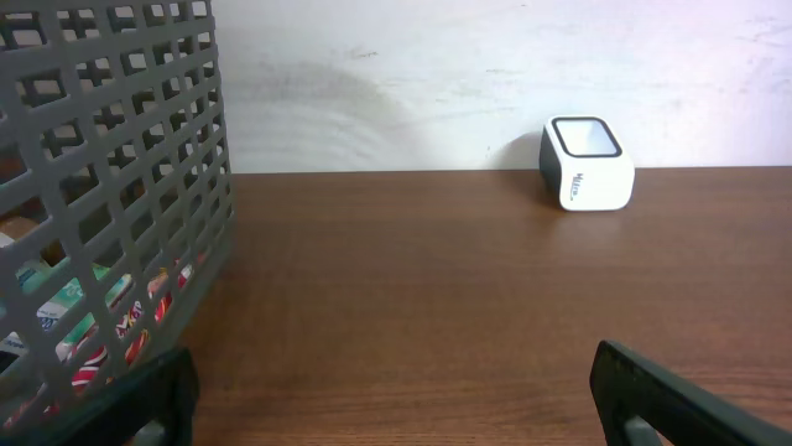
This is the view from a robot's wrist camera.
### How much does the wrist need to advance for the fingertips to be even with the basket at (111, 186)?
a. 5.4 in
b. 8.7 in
a. 5.4 in

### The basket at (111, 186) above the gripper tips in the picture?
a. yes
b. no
a. yes

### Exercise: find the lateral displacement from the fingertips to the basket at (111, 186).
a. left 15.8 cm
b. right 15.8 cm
a. left 15.8 cm

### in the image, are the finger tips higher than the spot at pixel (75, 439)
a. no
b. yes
b. yes

